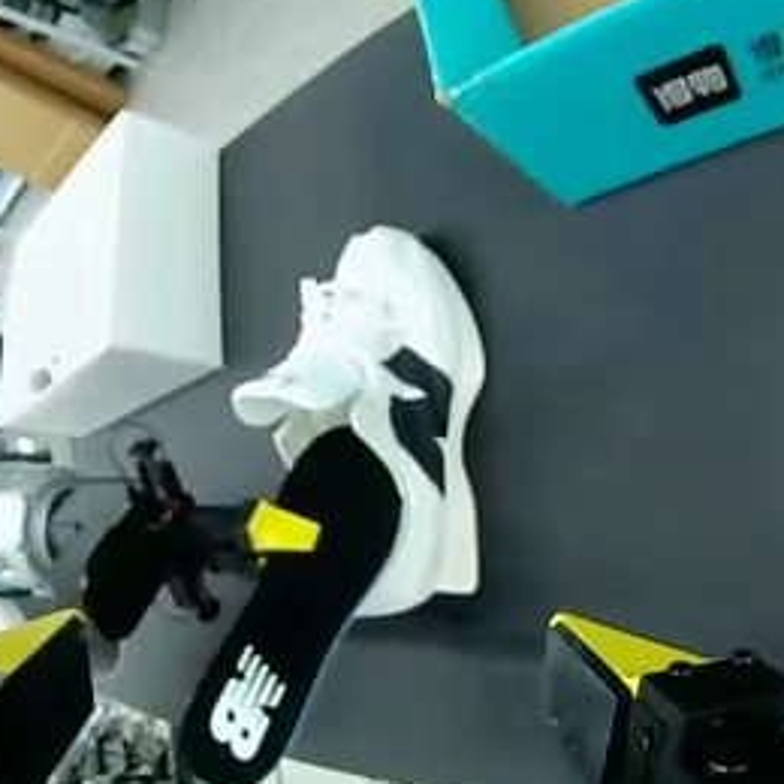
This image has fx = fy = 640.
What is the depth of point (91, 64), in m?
3.254
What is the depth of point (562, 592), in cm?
38.3
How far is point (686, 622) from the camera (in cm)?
32.0
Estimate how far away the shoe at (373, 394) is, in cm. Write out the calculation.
Physical span ≈ 24.4 cm
Opposite edges: (305, 281), (478, 567)
Apparent span = √((478 − 305)² + (567 − 281)²) = 334 px
Depth = focal length × physical span / apparent span = 640 × 24.4 / 334 = 46.8 cm
